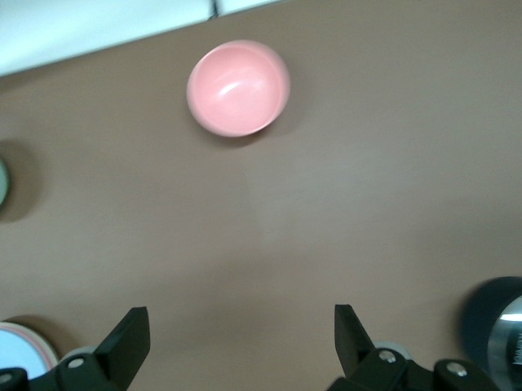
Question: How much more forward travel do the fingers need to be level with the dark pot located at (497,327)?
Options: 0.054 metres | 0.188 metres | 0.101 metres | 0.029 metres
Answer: 0.188 metres

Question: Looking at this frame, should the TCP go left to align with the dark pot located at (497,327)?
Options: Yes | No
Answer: No

